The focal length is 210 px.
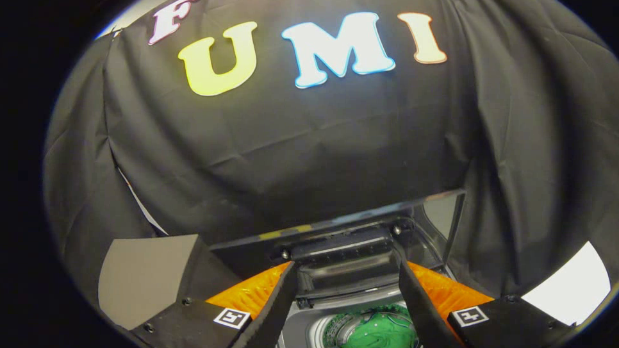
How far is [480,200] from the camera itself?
75.0cm

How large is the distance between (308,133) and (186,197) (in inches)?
24.35

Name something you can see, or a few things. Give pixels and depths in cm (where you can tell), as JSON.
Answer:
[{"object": "grey panel", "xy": [141, 277]}, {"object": "black cloth wall", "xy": [320, 156], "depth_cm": 77.3}, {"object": "lid", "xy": [346, 281]}, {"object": "grey top-loading washing machine", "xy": [298, 337]}, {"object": "green garment", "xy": [378, 339]}]

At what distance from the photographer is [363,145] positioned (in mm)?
754

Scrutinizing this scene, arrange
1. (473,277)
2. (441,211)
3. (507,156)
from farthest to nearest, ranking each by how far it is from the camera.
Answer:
(473,277)
(507,156)
(441,211)

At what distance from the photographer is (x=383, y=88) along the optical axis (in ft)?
2.14

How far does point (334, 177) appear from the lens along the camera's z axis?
0.81 meters

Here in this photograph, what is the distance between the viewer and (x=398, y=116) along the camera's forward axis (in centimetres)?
70.4

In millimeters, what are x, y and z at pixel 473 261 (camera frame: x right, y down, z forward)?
(869, 566, 757)

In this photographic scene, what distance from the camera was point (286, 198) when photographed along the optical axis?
85.2 centimetres

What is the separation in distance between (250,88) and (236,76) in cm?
8.3

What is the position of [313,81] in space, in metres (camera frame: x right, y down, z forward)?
(0.000, -0.367, 0.653)

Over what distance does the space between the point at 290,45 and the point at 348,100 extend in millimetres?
329

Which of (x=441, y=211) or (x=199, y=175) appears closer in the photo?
(x=441, y=211)

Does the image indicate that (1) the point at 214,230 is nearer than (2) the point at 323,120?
No

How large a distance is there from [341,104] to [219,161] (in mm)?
525

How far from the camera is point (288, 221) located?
0.91m

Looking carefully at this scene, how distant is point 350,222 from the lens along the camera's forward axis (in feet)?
0.75
